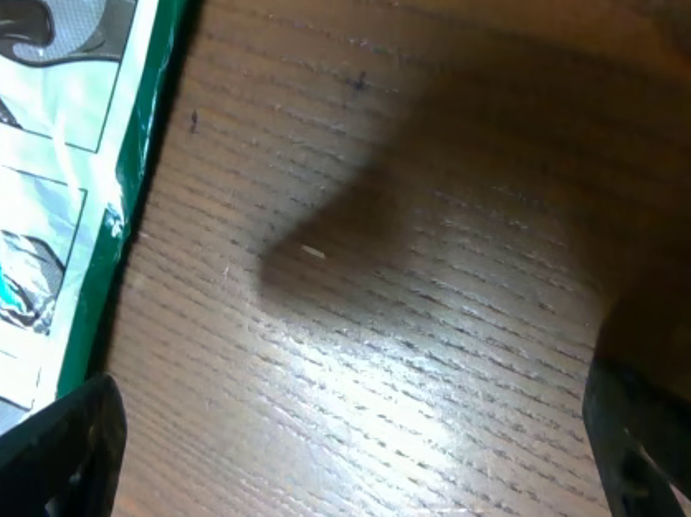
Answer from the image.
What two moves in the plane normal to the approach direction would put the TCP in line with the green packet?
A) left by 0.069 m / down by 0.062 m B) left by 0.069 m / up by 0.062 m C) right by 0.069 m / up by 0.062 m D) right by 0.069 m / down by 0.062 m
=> B) left by 0.069 m / up by 0.062 m
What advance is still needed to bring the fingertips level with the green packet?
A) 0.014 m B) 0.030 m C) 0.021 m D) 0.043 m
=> D) 0.043 m
